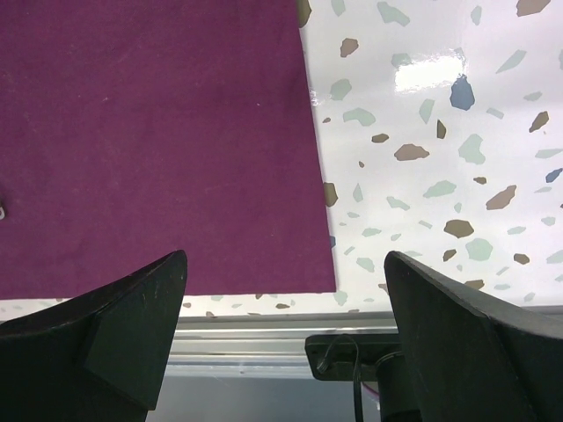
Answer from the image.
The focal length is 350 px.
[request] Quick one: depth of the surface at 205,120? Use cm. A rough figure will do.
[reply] about 22 cm
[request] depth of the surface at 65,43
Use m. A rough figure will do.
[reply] about 0.20 m
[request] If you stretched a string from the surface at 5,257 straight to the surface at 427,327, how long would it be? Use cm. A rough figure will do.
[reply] about 39 cm
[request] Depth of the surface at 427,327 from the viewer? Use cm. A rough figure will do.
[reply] about 10 cm
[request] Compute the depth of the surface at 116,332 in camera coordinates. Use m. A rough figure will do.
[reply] about 0.09 m
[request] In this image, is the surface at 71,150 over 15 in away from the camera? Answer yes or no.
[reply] no
